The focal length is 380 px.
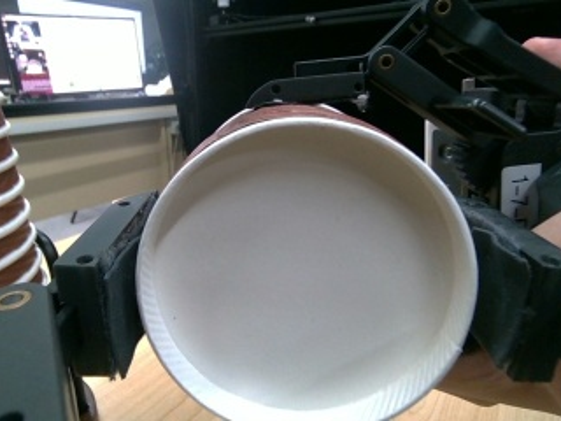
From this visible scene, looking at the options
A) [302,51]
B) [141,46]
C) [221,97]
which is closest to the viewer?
[302,51]

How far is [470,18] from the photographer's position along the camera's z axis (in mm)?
121

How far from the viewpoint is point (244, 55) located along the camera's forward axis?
55.41 inches

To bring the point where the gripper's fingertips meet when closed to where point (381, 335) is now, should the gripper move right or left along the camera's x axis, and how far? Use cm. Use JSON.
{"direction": "right", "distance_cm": 1.9}

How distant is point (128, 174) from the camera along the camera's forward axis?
1772 mm

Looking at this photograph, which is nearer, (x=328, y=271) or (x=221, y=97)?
(x=328, y=271)

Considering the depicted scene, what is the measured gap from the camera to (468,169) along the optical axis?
14.2 centimetres

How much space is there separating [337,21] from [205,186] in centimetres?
113.5

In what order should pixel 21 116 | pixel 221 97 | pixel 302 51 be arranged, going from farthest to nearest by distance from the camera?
pixel 221 97 > pixel 302 51 > pixel 21 116

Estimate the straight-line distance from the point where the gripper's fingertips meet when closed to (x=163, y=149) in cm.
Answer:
191.1

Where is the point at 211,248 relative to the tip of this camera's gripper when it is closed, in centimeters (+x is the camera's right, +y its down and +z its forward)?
(-1.7, 0.1, -3.3)

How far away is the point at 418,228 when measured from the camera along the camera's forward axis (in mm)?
83

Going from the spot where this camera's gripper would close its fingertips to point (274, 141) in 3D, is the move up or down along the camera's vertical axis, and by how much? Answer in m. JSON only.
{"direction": "up", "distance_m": 0.022}

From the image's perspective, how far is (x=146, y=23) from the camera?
204.4 cm

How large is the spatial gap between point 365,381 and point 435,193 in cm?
4.2

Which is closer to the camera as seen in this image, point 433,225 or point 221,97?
point 433,225

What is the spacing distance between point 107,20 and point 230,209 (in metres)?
2.21

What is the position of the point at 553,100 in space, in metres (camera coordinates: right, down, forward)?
(0.086, -0.035, 0.126)

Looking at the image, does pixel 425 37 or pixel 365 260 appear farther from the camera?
pixel 425 37

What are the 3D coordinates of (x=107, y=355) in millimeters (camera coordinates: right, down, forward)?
(-34, 28, 72)

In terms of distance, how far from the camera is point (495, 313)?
0.262 ft

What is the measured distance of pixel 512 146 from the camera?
0.422 ft

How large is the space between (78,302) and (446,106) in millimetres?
122

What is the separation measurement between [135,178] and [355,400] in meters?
1.88

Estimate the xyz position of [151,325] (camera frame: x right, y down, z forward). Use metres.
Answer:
(-0.027, 0.024, 0.079)

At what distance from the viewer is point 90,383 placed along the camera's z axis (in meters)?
0.27
